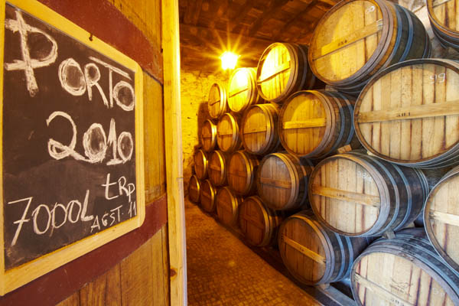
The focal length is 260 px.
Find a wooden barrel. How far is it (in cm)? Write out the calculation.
Location: (365, 194)
Edges: (308, 191), (424, 199)
Size in the image = sqrt((424 - 308)^2 + (199 - 191)^2) = 116 px
Physical size ≈ 90.0 cm
Depth = focal length * physical size / size in the image = 260 * 90.0 / 116 = 201.7 cm
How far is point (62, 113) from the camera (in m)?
0.834
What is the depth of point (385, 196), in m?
1.836
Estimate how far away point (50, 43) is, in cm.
82.0
